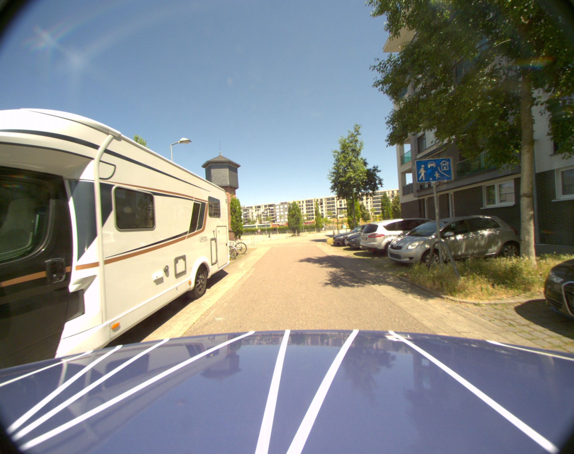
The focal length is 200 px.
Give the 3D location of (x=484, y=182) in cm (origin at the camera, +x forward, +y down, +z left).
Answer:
(1031, -239, -1006)

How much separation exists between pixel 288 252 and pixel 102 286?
11271 millimetres

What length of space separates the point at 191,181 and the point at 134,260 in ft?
7.24

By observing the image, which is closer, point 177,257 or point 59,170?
point 59,170

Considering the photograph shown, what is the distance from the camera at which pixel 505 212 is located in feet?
32.8

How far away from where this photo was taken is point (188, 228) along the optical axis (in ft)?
13.3

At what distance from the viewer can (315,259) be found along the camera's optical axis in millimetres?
10027

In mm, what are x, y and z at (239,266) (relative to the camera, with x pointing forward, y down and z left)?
(8913, 1641, 2168)

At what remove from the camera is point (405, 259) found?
20.8 feet

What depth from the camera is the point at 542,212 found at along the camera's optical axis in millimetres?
8482

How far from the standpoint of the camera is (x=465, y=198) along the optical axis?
12.2m

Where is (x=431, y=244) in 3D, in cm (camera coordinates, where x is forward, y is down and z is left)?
(604, 45, -431)

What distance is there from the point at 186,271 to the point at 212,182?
4211cm

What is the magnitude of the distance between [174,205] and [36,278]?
2038mm

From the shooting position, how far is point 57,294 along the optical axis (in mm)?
1874

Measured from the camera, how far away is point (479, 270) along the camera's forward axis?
508cm

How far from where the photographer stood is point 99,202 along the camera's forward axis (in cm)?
220

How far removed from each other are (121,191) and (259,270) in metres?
5.93

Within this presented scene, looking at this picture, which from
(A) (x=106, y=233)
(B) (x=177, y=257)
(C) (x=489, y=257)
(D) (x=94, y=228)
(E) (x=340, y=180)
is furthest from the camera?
(E) (x=340, y=180)

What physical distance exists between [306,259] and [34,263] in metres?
9.09

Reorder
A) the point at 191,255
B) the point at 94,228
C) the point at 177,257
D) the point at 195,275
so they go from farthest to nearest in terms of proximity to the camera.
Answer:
1. the point at 195,275
2. the point at 191,255
3. the point at 177,257
4. the point at 94,228

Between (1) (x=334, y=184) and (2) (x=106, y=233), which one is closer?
(2) (x=106, y=233)

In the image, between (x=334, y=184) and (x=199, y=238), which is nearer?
(x=199, y=238)
